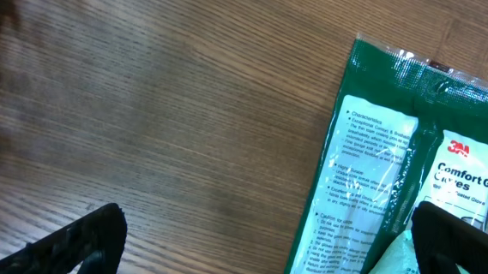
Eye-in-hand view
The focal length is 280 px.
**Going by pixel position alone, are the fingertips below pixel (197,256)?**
no

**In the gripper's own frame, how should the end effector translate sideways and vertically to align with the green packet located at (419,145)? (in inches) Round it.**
right by 4 inches, down by 1 inch

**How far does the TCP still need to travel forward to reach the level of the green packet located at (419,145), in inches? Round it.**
3 inches

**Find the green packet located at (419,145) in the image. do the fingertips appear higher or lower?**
lower

